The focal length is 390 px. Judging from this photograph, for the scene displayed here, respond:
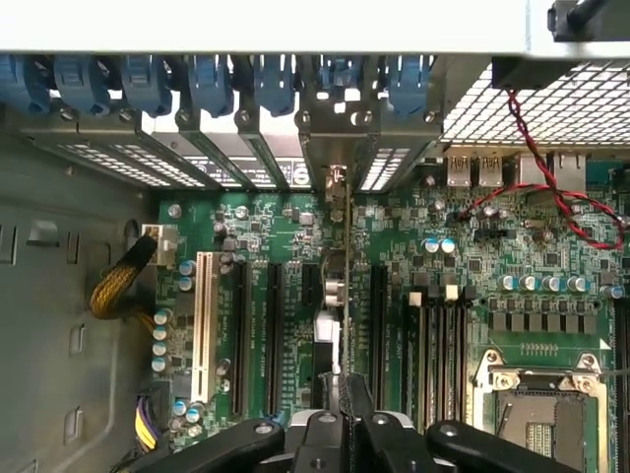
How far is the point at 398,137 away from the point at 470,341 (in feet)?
0.496

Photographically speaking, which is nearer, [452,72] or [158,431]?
[452,72]

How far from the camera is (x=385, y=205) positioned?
0.776ft

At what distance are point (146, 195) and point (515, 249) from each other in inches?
8.88

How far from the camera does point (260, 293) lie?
0.236 meters

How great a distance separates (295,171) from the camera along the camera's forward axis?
0.201 meters

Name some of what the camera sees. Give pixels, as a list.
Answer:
- gpu [344, 326]

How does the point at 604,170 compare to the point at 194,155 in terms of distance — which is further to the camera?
the point at 604,170

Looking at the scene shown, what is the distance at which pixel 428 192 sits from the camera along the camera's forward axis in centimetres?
23.5

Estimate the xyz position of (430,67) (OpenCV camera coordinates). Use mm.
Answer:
(35, -52, 116)

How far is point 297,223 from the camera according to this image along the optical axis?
23.8cm

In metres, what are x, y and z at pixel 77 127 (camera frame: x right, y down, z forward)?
(-0.081, -0.039, 0.132)

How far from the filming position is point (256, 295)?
23.6cm

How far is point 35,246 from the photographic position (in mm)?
152

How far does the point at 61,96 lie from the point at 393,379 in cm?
21.0

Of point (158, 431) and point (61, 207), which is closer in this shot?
point (61, 207)

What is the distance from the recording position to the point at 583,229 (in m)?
0.230

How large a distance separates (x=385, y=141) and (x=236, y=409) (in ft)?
0.590
